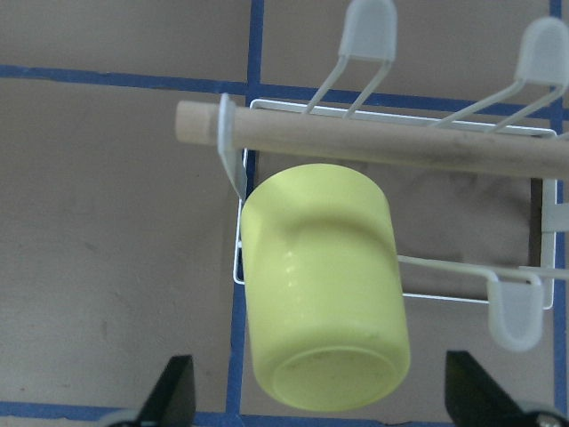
1. Is the camera closer to the IKEA cup near (324, 284) than to point (466, 237)?
a. Yes b. No
a.
2. How long would a straight line from point (155, 264) to the IKEA cup near (324, 284) be?
a. 259 millimeters b. 181 millimeters
b.
3. What's the camera depth reading for point (112, 228)?
a. 295 millimeters b. 630 millimeters
a.
4. How much extra distance from the camera does point (111, 44) have compared with point (314, 279)?
a. 46 millimeters b. 280 millimeters c. 85 millimeters d. 154 millimeters
d.
5. how about point (155, 264), is it farther than 700 millimeters from the camera
a. Yes b. No
b.
